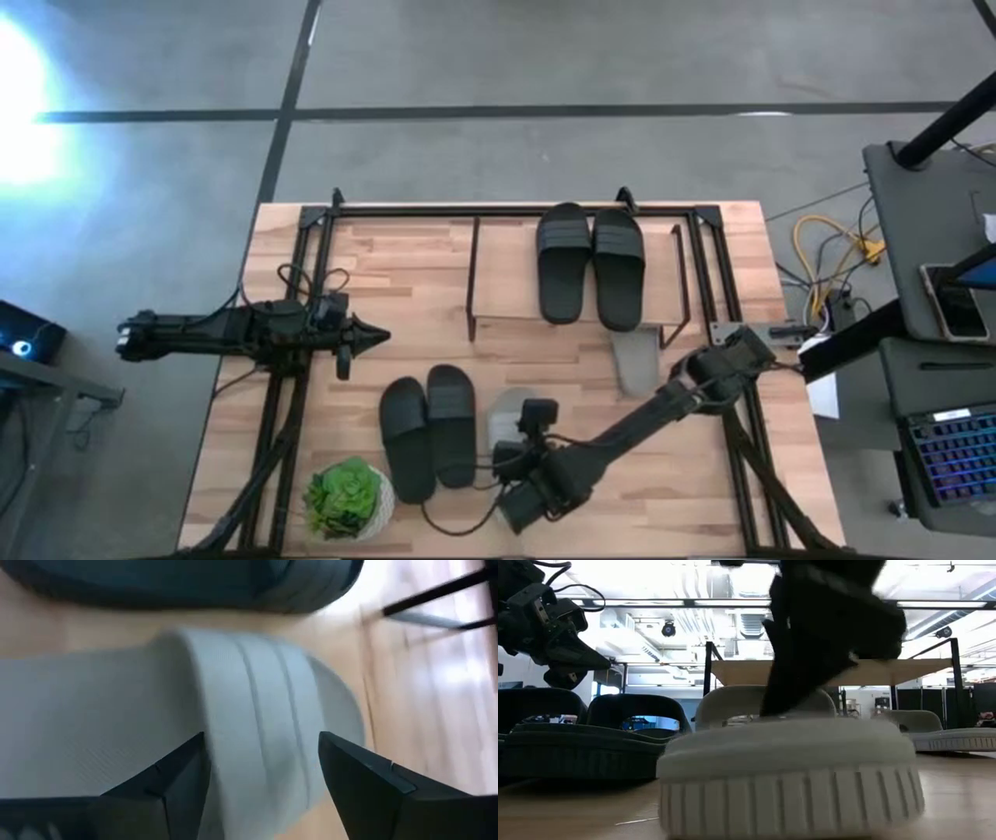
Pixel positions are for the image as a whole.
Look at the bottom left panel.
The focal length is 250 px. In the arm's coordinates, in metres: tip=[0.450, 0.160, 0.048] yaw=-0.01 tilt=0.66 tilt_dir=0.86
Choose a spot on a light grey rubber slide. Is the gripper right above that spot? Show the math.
Light grey rubber slide: at (257, 700)
Spot straight below the gripper: (266, 742)
Offset right in the image ≈ -0.005 m
Offset up in the image ≈ 0.018 m
Image right, in the arm's axes = (cos(yaw), sin(yaw)) = (cos(-0.01), sin(-0.01)) = (1.000, -0.010)
Image up, in the arm's axes = (-sin(yaw), cos(yaw)) = (0.010, 1.000)
Move = offset right × image right + offset up × image up = -0.005 × (1.000, -0.010) + 0.018 × (0.010, 1.000) = (-0.005, 0.018) m
Target = tip + move = (0.450, 0.160) + (-0.005, 0.018) = (0.445, 0.178) m
Length of the move = √((-0.005)² + 0.018²) = 0.019 m
Lined up (within 0.02 m)? 0.019 < 0.02, so yes
